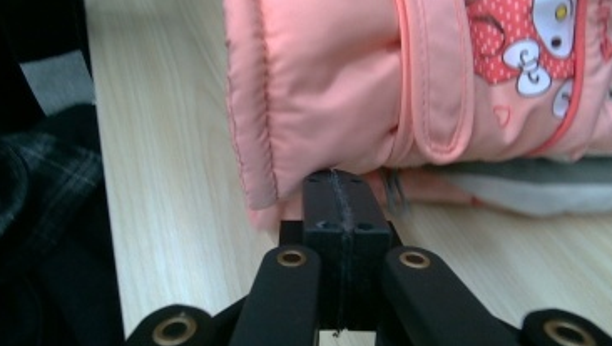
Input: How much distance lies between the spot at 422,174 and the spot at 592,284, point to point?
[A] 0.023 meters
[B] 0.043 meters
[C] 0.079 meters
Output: C
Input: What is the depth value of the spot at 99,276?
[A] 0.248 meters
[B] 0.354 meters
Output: A
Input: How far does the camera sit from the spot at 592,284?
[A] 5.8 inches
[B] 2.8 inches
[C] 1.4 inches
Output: A
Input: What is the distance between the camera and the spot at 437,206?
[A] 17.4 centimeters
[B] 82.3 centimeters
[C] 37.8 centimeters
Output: A
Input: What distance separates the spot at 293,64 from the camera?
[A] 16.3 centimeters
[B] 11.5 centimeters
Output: B
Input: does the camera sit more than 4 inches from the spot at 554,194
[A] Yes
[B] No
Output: A
